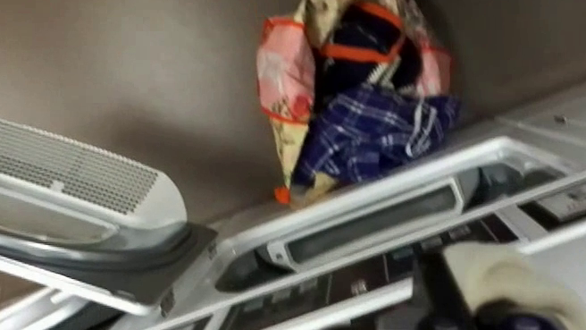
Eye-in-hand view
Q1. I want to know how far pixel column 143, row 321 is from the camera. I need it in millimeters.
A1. 929 mm

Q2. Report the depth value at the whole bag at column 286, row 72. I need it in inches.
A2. 54.1 in

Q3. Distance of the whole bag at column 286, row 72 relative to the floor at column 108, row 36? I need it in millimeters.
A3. 568 mm

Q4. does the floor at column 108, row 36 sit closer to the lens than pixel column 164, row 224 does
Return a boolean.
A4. False

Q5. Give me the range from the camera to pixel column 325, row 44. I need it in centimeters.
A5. 143.7 cm

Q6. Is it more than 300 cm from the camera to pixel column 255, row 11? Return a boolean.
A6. False

